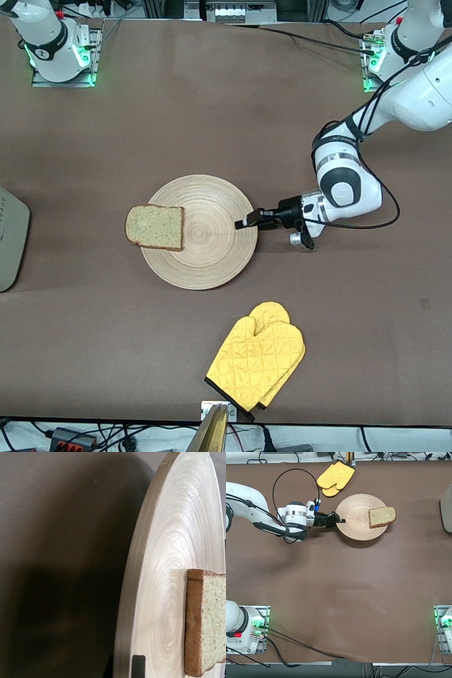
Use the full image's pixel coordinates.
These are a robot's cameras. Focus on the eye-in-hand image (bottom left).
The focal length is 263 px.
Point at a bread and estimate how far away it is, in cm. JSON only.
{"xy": [216, 622], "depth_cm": 29.9}
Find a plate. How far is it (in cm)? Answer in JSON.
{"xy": [175, 541], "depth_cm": 23.3}
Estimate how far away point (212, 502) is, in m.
0.283
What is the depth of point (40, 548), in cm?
13.0
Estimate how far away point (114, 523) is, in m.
0.195
